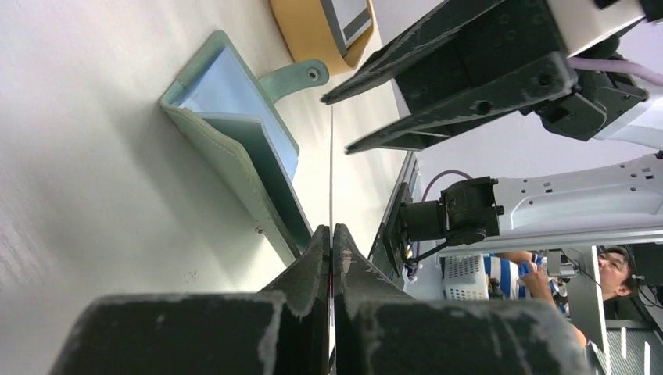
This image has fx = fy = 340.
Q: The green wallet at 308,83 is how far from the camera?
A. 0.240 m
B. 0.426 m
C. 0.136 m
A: A.
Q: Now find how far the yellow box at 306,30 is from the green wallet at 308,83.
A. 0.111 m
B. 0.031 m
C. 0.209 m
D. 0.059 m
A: D.
